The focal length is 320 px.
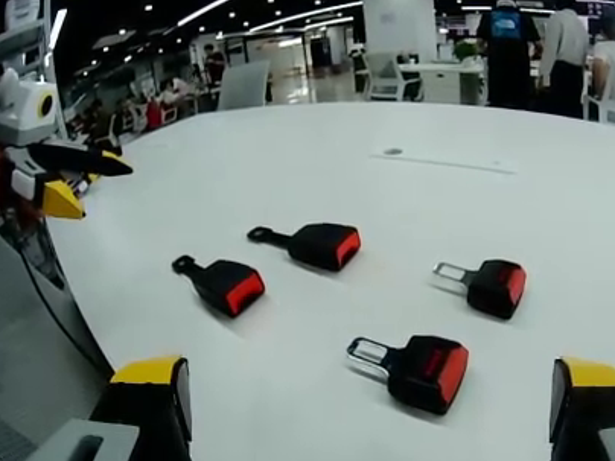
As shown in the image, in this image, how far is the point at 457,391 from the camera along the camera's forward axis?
190 mm

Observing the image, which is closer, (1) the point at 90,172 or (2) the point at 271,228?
(1) the point at 90,172

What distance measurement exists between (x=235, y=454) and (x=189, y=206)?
1.595 ft

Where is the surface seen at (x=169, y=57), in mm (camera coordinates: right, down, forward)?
(-3123, -3661, 5797)

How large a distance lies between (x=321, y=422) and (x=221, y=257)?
10.38 inches

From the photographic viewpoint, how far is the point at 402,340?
0.807 ft

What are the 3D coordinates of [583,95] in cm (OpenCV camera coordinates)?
(216.2, -110.5, 169.3)

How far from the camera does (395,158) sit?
616 mm

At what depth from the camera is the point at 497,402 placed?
172 millimetres

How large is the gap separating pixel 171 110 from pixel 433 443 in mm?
5941

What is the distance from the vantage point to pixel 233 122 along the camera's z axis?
4.449ft

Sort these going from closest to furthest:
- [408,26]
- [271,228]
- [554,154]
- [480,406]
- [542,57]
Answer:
1. [480,406]
2. [271,228]
3. [554,154]
4. [542,57]
5. [408,26]

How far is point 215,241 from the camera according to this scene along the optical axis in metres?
0.453

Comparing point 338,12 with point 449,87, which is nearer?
point 449,87

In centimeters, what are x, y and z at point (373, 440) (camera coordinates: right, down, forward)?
(3.8, 13.9, 17.6)

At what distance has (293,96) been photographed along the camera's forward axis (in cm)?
514.5

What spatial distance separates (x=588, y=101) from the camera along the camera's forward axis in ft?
5.469

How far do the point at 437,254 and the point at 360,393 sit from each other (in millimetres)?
185

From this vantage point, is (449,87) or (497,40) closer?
(497,40)

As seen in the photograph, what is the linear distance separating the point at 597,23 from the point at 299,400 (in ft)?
12.919

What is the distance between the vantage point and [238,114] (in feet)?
5.036

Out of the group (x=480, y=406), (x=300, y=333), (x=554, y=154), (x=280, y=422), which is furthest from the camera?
(x=554, y=154)

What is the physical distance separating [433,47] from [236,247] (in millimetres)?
4661
